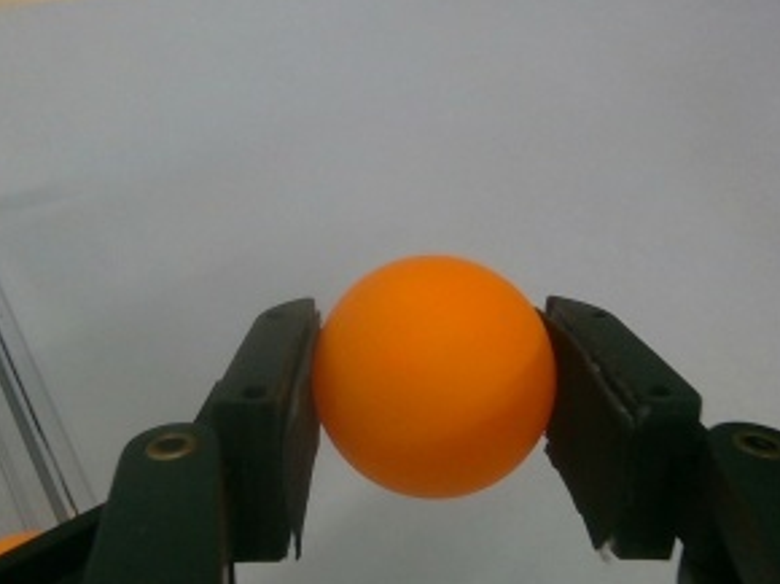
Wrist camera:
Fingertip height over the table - 9.5 cm
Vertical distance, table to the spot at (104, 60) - 0.0 cm
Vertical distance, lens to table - 19.2 cm
